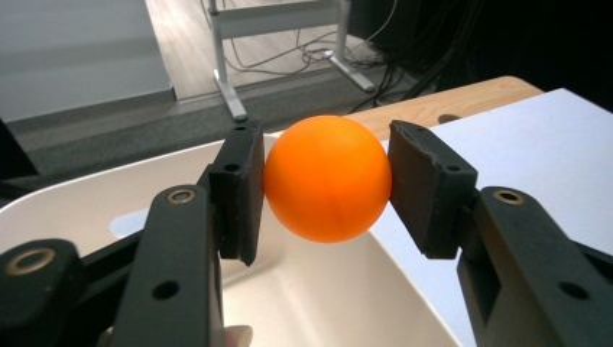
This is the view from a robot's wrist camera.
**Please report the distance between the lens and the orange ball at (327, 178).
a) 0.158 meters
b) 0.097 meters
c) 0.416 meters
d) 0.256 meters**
b)

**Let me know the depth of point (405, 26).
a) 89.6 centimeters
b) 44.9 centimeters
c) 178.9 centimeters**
c)

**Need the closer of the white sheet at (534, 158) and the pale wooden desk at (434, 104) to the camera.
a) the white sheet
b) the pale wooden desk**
a)

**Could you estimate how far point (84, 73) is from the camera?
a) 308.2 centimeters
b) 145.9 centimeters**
b)

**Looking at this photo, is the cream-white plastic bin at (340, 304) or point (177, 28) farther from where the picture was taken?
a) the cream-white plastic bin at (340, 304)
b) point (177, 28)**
b)

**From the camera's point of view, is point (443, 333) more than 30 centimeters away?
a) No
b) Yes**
a)

